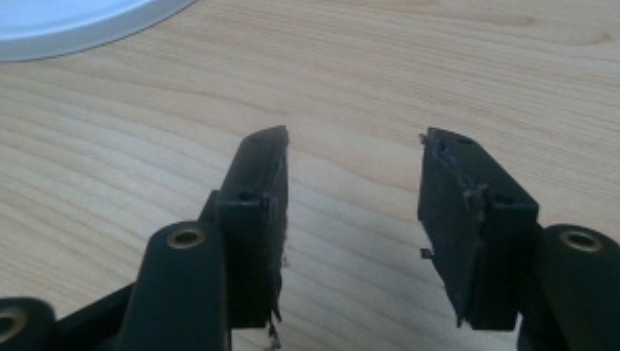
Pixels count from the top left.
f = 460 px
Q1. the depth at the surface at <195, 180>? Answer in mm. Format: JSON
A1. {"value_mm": 165}

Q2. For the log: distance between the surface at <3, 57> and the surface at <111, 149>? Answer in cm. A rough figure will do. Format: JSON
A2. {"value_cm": 8}

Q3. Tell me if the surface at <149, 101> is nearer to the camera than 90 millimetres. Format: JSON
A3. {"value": false}

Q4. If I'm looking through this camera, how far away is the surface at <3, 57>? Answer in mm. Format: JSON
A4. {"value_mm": 203}

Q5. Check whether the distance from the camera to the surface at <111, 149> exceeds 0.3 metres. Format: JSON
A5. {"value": false}

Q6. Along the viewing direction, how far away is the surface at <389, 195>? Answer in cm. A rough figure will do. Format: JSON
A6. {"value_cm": 16}

